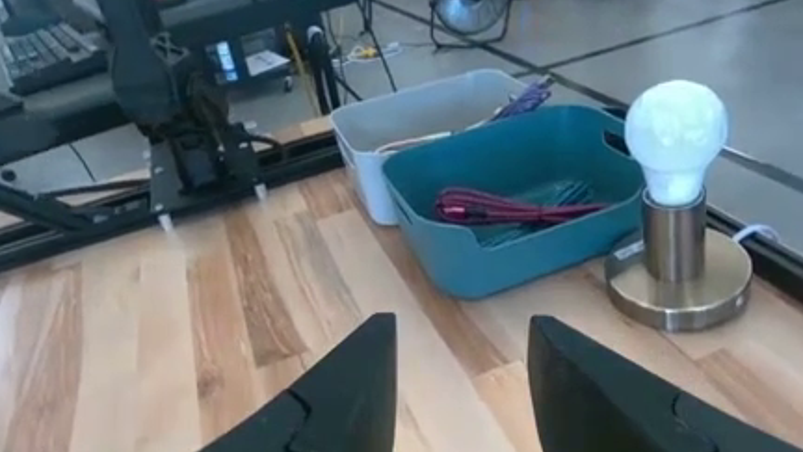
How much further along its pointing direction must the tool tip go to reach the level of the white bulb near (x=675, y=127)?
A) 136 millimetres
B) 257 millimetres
B) 257 millimetres
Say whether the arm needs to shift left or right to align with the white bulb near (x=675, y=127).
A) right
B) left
A) right
